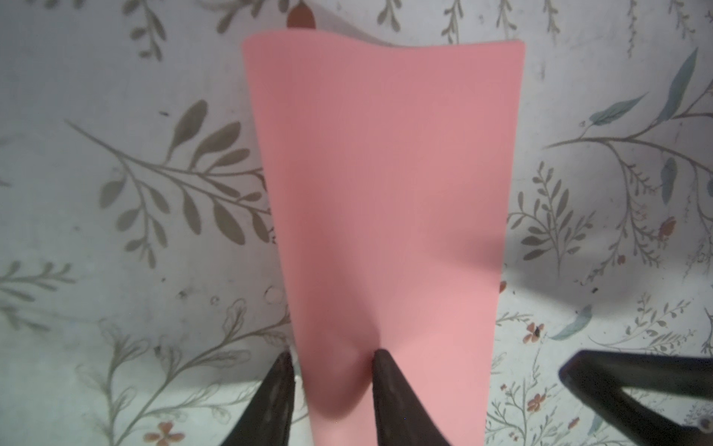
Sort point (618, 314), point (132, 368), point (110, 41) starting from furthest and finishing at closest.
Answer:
point (618, 314) → point (132, 368) → point (110, 41)

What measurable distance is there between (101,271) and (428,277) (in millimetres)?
108

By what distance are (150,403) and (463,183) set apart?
133 mm

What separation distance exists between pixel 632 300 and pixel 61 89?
25.5cm

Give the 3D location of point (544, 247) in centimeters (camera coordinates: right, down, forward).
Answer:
(8.4, 1.0, 12.1)

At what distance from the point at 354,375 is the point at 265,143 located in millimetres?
88

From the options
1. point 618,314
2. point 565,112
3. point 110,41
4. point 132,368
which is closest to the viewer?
point 110,41

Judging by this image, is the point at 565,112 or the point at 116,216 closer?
the point at 116,216

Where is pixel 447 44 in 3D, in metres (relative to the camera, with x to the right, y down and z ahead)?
(0.028, -0.053, 0.082)

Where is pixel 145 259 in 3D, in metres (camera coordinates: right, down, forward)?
(-0.063, 0.010, 0.070)

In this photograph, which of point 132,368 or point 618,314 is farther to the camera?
point 618,314

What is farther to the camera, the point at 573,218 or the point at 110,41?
the point at 573,218

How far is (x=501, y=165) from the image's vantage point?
0.100m

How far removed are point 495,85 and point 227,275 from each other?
0.108 m

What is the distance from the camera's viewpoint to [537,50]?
0.092m

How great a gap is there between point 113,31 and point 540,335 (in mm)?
199

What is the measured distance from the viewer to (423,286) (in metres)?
0.102

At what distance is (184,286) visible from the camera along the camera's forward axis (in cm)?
7.5

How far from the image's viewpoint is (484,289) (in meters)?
0.115

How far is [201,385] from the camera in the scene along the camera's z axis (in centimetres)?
8.6

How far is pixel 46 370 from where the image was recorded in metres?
0.069

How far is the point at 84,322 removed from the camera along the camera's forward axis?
0.069 meters

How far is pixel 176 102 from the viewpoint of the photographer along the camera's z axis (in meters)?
0.063
